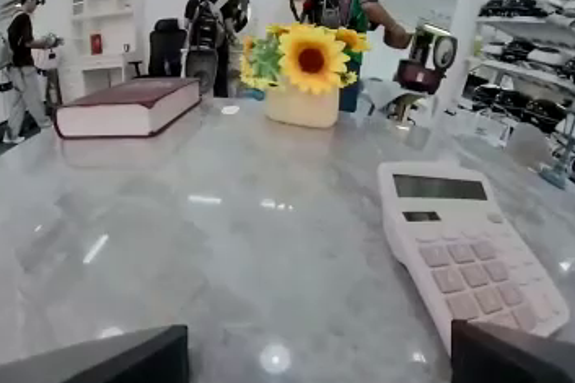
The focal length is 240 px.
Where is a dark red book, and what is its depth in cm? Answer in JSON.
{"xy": [142, 106], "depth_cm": 24.0}
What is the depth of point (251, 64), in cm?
32.4
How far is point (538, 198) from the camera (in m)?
0.320
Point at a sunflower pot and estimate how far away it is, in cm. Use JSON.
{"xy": [287, 103], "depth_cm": 35.6}
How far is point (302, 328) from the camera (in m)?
0.112
